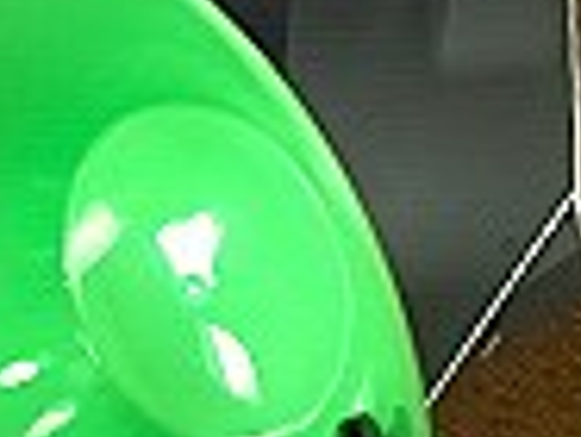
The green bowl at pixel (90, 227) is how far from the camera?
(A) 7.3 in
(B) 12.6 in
(A) 7.3 in

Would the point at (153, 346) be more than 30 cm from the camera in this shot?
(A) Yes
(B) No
(B) No

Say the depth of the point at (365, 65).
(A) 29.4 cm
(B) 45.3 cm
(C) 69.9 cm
(B) 45.3 cm

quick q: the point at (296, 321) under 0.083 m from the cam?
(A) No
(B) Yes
(A) No

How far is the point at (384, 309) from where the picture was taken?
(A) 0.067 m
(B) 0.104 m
(B) 0.104 m

